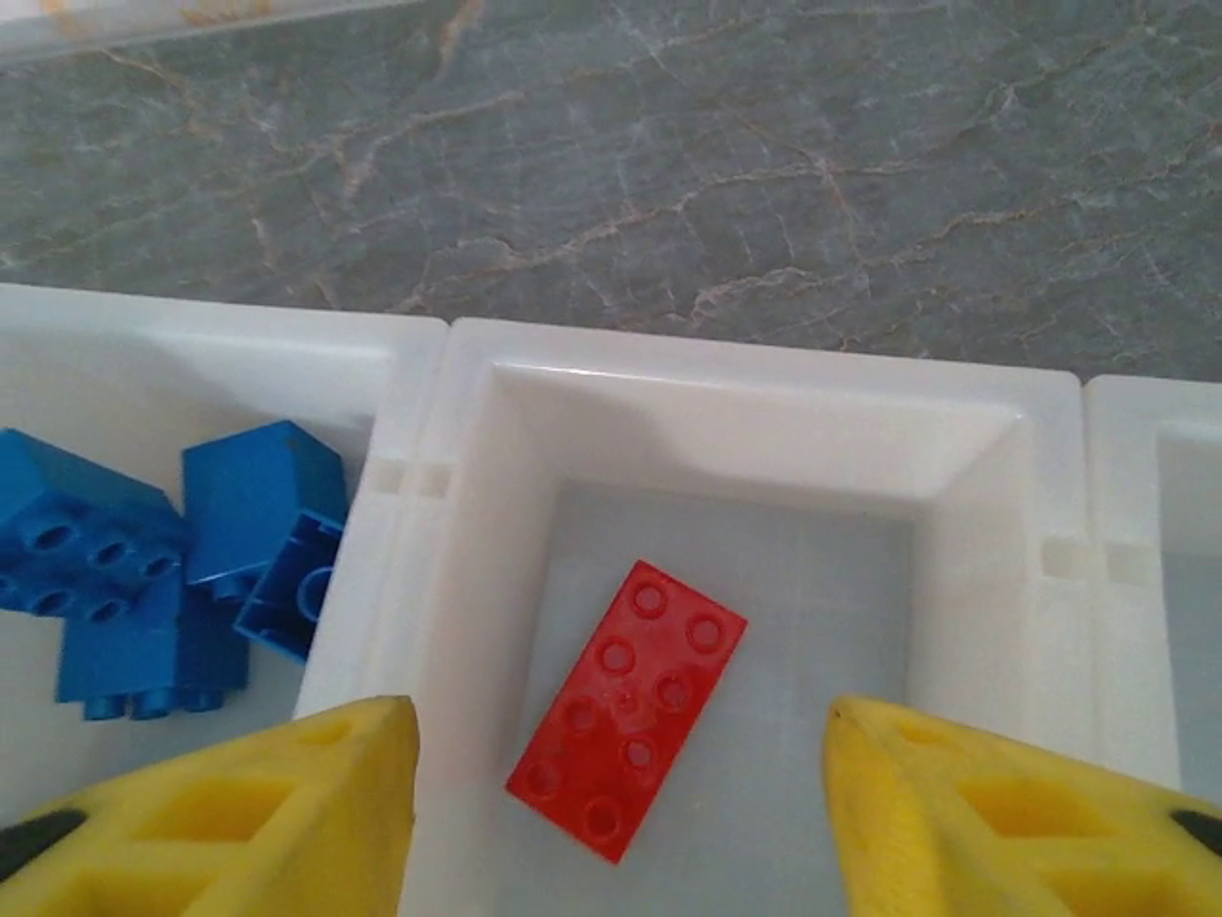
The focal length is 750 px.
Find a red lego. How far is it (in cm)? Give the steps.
Location: (608, 740)
Edge pixels: (561, 826), (693, 591)
Size in the image = sqrt((693 - 561)^2 + (826 - 591)^2) = 270 px
Physical size: about 6.0 cm
Distance from the camera = focal length * physical size / size in the image = 750 * 6.0 / 270 = 16.7 cm
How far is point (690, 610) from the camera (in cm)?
17.6
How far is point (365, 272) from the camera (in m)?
0.257
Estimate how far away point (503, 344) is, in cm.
14.9
